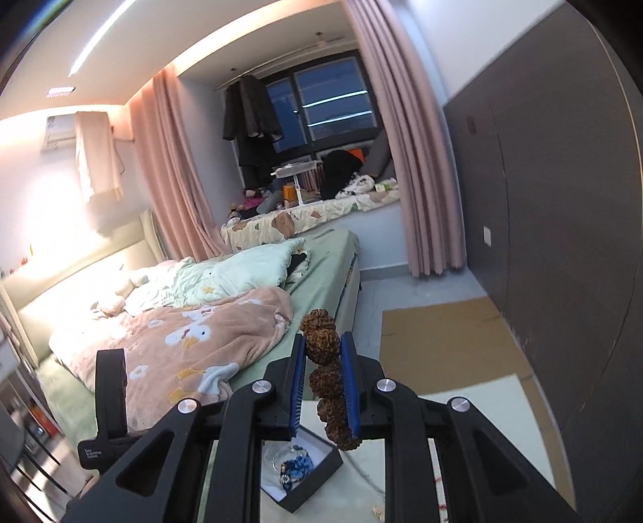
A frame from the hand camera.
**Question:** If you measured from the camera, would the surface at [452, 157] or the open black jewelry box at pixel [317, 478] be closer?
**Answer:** the open black jewelry box at pixel [317, 478]

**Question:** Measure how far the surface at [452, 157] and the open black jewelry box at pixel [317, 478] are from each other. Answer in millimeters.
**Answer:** ~1790 mm

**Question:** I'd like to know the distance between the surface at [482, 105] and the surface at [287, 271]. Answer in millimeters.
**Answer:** ~1203 mm

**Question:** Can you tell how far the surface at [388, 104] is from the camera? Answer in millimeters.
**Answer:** ~1241 mm

